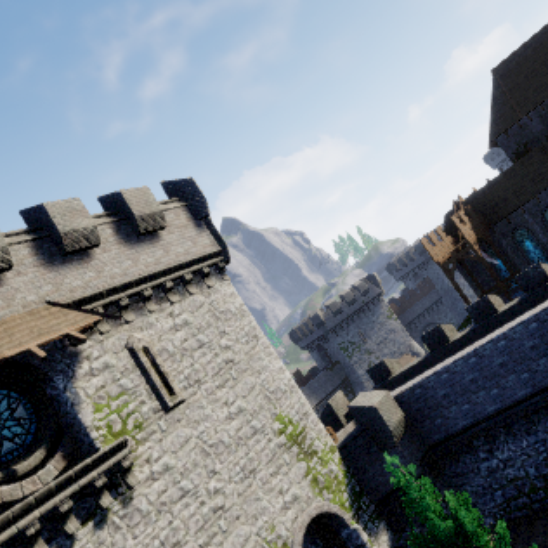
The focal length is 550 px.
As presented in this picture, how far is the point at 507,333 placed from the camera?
69.7ft

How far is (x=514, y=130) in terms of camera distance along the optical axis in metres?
44.2

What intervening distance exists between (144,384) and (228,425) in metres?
3.27

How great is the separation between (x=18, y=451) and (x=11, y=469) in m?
0.66

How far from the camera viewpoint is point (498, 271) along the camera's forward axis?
45.6 metres

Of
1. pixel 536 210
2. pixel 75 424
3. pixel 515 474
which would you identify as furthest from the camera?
pixel 536 210

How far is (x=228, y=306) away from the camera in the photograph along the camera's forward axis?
77.1ft

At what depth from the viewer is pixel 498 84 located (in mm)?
45614

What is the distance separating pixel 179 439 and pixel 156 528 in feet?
8.38

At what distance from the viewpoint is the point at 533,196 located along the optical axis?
137 feet

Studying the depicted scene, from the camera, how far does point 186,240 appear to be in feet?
76.5

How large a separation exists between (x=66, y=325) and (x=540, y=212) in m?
37.3

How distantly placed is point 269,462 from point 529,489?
11132 millimetres

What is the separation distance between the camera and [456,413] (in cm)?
2350

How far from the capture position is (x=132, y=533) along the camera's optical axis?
17.1 metres

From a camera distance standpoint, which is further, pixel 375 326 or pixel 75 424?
pixel 375 326

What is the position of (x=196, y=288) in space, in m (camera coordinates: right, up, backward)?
(-2.84, -0.42, -22.91)

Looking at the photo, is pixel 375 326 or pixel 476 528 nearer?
pixel 476 528

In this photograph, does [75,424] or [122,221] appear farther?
[122,221]

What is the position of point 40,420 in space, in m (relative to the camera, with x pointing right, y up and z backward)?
(-6.36, -3.94, -17.93)

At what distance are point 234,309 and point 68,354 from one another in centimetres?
692

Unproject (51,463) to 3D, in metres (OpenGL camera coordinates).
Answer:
(-5.72, -4.87, -17.05)

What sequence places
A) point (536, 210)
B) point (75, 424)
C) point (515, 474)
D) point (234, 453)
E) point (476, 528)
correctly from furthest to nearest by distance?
point (536, 210) > point (515, 474) > point (234, 453) > point (75, 424) > point (476, 528)
